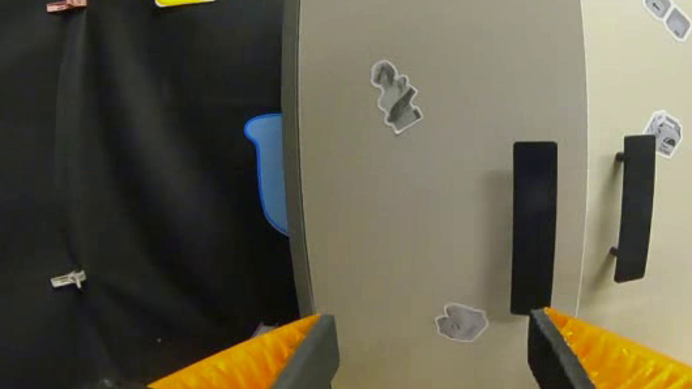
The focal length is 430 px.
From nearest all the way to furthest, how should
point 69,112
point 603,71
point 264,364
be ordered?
1. point 264,364
2. point 603,71
3. point 69,112

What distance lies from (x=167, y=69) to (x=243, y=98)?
205mm

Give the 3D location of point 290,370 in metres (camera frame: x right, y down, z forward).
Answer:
(-0.019, 0.062, 0.119)

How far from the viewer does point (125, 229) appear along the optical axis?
0.930 metres

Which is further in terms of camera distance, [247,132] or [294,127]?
[247,132]

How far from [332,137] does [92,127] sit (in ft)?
2.561

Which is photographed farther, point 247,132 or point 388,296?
point 247,132

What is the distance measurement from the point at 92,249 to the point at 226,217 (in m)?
0.383

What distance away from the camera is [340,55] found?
0.358 m

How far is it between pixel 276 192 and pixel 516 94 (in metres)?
0.723

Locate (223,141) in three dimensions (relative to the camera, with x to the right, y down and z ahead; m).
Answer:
(-0.283, -0.127, 0.925)

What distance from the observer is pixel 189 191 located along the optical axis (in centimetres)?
94.2

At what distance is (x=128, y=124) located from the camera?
2.905 ft

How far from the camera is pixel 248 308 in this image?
101.4cm

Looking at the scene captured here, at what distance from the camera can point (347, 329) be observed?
426mm

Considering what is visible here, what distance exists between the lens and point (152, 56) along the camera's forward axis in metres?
0.860

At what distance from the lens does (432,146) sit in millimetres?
342

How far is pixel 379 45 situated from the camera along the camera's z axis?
341 mm

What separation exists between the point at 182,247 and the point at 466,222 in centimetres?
81.0

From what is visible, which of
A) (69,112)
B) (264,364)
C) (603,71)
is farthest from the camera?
(69,112)

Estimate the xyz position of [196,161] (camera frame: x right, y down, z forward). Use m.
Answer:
(-0.350, -0.074, 0.928)

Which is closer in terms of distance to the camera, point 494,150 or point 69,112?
point 494,150

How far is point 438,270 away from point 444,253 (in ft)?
0.068
